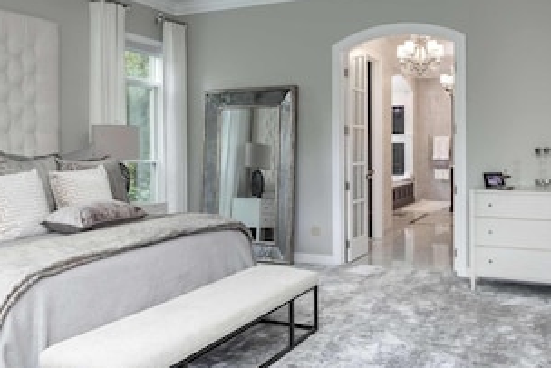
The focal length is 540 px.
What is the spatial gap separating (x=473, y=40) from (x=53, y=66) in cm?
365

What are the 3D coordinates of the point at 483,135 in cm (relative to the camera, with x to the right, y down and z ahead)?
(188, -45, 474)

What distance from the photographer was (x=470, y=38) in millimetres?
4701

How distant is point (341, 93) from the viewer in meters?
5.38

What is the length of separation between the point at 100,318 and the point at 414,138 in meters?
9.30

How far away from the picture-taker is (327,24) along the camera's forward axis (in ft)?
17.5

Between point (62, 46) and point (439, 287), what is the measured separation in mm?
3852

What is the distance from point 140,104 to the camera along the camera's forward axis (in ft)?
19.1

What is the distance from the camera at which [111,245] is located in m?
2.74

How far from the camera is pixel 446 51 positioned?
378 inches

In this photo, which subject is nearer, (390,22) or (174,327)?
(174,327)

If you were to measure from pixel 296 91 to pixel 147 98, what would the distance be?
1.64 meters

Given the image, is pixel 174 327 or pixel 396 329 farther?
pixel 396 329

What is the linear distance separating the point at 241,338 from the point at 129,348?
1465 millimetres

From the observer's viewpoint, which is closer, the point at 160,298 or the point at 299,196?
the point at 160,298

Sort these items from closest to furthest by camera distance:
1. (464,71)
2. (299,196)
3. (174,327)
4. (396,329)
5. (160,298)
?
(174,327) → (160,298) → (396,329) → (464,71) → (299,196)

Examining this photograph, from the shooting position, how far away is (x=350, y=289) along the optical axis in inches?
182

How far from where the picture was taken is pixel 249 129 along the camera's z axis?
19.0ft

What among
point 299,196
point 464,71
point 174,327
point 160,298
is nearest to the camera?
point 174,327

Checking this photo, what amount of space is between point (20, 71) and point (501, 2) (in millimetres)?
4055

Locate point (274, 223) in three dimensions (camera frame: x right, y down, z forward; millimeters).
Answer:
(6, 401, 5688)

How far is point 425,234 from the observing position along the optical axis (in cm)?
725

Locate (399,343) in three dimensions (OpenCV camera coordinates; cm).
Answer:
(77, 97, 336)
